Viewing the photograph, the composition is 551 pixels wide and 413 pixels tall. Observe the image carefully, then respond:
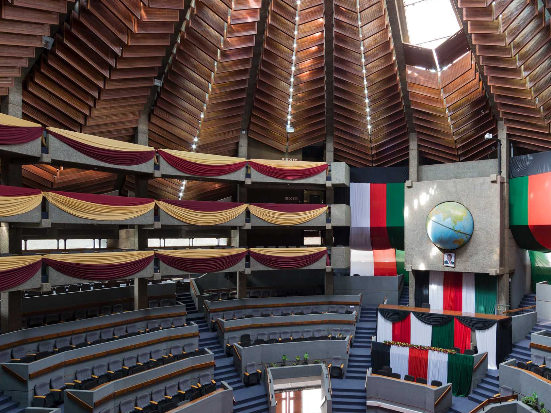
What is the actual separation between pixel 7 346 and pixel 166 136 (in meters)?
12.0

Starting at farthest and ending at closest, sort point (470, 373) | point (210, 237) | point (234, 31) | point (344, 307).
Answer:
point (210, 237)
point (344, 307)
point (234, 31)
point (470, 373)

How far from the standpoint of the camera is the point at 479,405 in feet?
43.2

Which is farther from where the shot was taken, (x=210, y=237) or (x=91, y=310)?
(x=210, y=237)

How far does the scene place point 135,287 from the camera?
76.5ft

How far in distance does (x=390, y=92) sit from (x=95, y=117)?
13740mm

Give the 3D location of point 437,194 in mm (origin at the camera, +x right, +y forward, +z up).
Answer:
(8677, 22958, 651)

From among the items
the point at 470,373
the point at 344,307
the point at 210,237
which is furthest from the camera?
the point at 210,237

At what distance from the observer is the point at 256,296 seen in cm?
2666

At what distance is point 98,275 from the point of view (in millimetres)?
19174

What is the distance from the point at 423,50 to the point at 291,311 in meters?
14.8

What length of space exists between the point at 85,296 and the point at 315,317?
11418 millimetres

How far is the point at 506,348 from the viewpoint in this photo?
18100 mm

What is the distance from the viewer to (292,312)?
24.3 m

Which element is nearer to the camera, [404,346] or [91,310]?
[404,346]

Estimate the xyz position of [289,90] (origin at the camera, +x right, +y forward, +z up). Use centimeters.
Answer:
(91, 2394, 593)

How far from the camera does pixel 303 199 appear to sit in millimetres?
28938

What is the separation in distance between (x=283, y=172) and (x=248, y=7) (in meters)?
7.97

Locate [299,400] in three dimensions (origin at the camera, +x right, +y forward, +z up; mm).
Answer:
(1081, 18652, -8236)

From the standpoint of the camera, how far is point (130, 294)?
26.2 metres

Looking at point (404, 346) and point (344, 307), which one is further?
point (344, 307)

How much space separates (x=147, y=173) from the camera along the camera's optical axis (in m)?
22.1

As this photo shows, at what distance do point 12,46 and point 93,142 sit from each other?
428 centimetres
